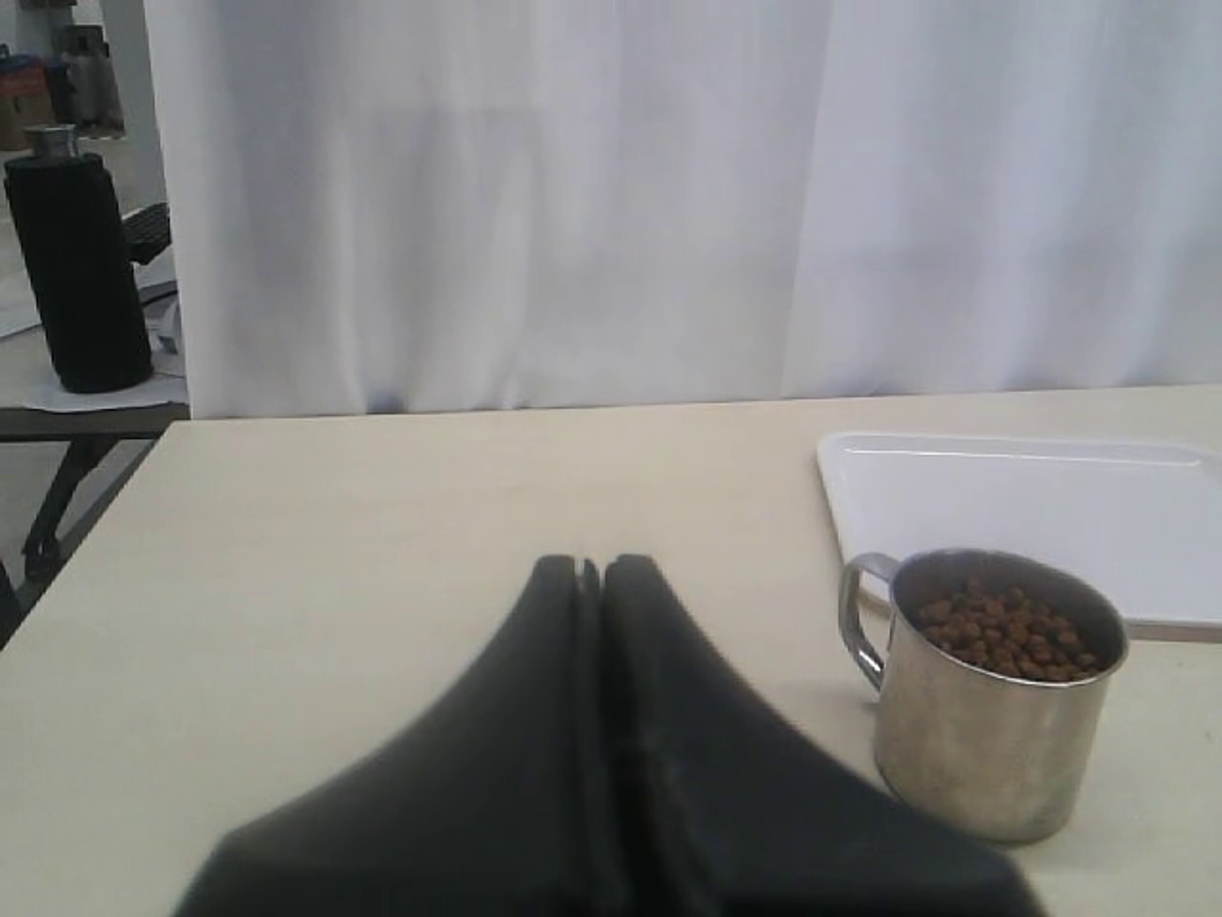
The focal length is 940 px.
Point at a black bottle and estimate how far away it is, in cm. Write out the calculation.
Pixel: (77, 268)
Edge pixels: (44, 129), (110, 390)
Apparent size = √((110 − 44)² + (390 − 129)²) = 269 px
Real size ≈ 19.9 cm
Distance from the camera = focal length × real size ÷ apparent size = 940 × 19.9 ÷ 269 = 69.5 cm
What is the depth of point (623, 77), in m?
0.61
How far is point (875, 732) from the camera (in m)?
0.39
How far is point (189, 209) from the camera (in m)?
0.62
